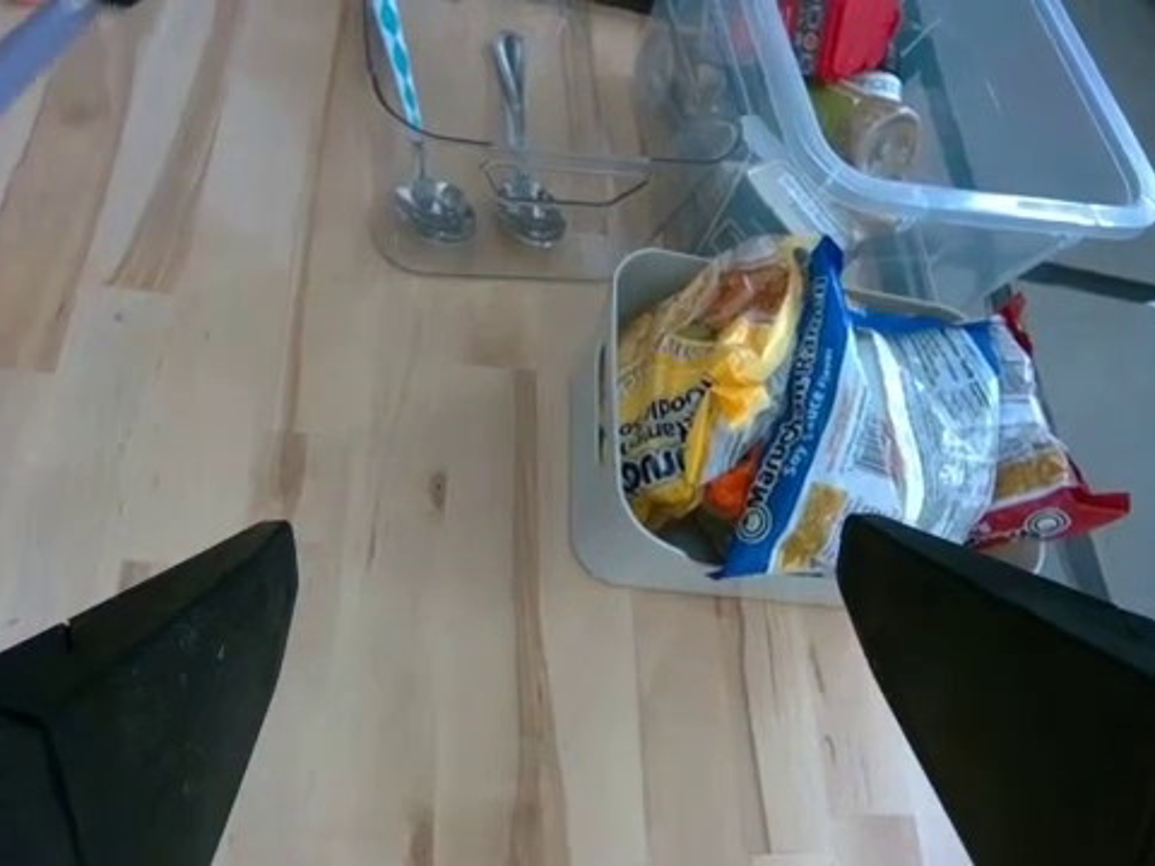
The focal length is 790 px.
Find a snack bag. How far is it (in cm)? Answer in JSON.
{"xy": [706, 345], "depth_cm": 31.0}
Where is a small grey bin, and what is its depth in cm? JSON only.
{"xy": [626, 556], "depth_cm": 32.8}
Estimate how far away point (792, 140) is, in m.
0.310
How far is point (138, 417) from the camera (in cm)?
34.2
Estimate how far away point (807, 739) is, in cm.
35.6
